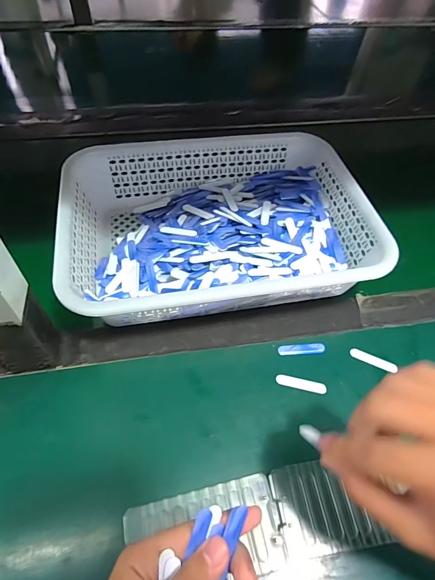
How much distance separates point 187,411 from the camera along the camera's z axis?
0.355m

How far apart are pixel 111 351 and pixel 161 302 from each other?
7.7 centimetres

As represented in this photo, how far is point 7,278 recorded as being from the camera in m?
0.277

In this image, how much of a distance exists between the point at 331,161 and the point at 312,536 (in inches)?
17.10

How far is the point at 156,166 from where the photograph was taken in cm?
49.9

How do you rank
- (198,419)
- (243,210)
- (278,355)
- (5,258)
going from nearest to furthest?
(5,258) < (198,419) < (278,355) < (243,210)

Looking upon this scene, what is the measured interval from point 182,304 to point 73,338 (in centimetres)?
12.6

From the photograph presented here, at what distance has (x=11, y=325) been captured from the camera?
11.65 inches

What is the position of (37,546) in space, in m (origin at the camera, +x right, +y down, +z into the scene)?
(-0.145, 0.206, 0.286)

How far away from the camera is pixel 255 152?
51.5 centimetres

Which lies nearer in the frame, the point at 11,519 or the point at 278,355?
the point at 11,519

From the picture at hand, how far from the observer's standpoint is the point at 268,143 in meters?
0.512

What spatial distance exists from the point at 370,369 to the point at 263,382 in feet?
0.394

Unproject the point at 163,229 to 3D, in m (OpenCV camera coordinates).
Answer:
(-0.072, -0.080, 0.474)

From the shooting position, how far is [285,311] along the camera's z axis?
0.430 meters

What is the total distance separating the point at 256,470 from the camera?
321 mm

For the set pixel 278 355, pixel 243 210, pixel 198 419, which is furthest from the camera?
pixel 243 210

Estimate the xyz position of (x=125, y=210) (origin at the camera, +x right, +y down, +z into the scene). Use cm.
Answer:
(-13.5, -11.6, 52.1)

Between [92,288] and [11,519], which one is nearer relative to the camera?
[11,519]

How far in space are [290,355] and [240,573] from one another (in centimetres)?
21.4

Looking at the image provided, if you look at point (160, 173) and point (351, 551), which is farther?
point (160, 173)

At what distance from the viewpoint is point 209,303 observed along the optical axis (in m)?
0.383

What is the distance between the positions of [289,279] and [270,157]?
21.6cm
